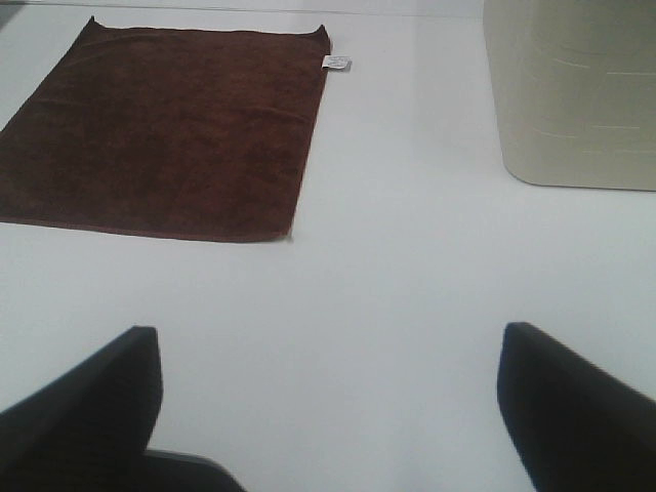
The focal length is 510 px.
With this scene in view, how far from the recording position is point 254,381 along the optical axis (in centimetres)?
36.5

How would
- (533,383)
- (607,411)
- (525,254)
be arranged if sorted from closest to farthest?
(607,411)
(533,383)
(525,254)

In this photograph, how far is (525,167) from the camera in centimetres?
45.9

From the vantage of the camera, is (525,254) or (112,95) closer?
(525,254)

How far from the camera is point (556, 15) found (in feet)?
1.150

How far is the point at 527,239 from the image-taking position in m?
0.435

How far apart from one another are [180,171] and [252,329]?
186mm

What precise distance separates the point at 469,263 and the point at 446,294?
0.122 feet

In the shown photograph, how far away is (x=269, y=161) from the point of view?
500 millimetres

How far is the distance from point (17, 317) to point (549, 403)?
41.8 cm

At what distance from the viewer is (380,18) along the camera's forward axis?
65.7 cm

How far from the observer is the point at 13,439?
0.240ft

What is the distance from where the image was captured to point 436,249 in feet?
1.413

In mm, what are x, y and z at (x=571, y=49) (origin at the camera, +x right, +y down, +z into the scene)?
(170, -125, 361)

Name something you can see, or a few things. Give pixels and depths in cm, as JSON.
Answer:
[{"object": "towel", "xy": [165, 128], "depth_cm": 53.1}, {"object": "beige bin", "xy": [574, 92], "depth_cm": 38.5}]

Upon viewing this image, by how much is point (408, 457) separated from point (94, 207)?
339mm

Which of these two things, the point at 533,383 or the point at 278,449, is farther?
the point at 278,449

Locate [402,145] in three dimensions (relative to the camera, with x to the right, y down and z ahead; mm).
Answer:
(74, -83, 513)
